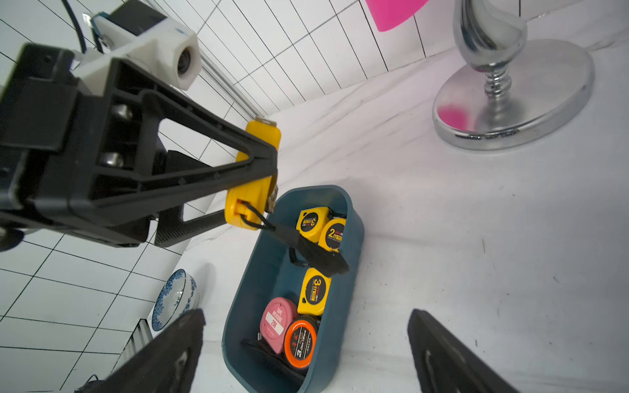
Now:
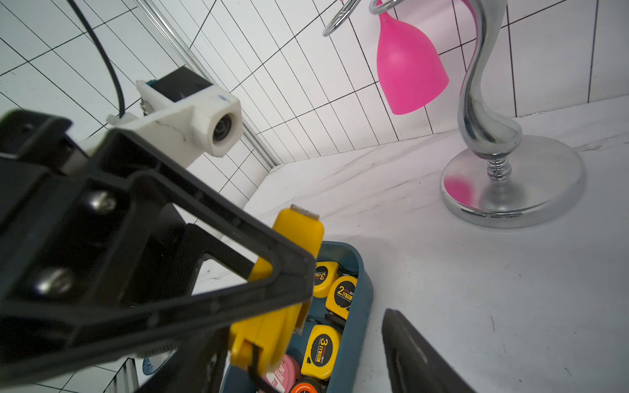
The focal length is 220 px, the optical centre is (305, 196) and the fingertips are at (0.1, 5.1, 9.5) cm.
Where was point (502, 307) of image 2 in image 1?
[493, 229]
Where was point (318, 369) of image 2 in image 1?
[313, 307]
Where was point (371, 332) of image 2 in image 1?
[363, 269]
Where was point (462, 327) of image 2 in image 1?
[452, 252]
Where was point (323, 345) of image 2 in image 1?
[317, 285]
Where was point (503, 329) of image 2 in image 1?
[493, 248]
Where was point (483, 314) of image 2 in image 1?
[473, 238]
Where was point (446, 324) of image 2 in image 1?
[436, 252]
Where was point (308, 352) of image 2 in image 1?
[303, 293]
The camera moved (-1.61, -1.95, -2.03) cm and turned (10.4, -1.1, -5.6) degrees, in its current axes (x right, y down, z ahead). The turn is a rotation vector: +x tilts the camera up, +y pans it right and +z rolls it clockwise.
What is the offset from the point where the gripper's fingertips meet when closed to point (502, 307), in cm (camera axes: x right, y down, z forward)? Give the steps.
Same point in image 1: (493, 229)
Lens distortion: small, but non-square pixels can throw off triangulation
Depth by eye ≈ 23.2 cm
Right of the camera ≈ 20.8 cm
Down from the camera ≈ 10.9 cm
Offset = (right, down, depth) - fingertips = (20.8, 10.9, 23.2) - (0.1, 5.1, 9.5) = (20.7, 5.8, 13.7) cm
Is that point where the fingertips would close? no
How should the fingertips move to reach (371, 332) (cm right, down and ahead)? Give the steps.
Same point in image 1: (363, 269)
Lens distortion: small, but non-square pixels can throw off triangulation
Depth by eye ≈ 29.2 cm
Right of the camera ≈ 8.7 cm
Down from the camera ≈ 16.8 cm
Offset = (right, down, depth) - fingertips = (8.7, 16.8, 29.2) - (0.1, 5.1, 9.5) = (8.6, 11.7, 19.7) cm
Is that point where the fingertips would close? no
